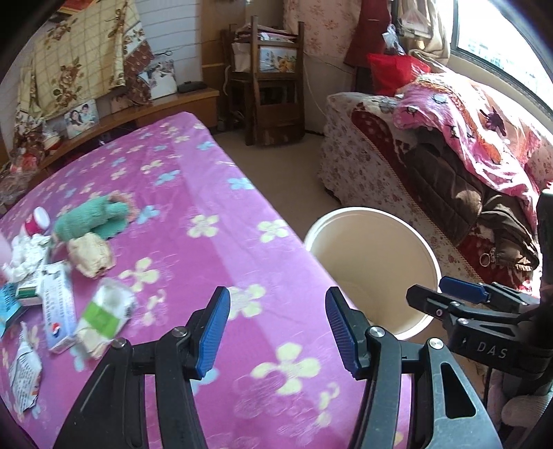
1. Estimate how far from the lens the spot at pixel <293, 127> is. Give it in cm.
130.9 cm.
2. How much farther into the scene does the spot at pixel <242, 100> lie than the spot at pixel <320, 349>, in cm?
111.5 cm.
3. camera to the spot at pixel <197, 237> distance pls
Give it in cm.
22.8 cm.
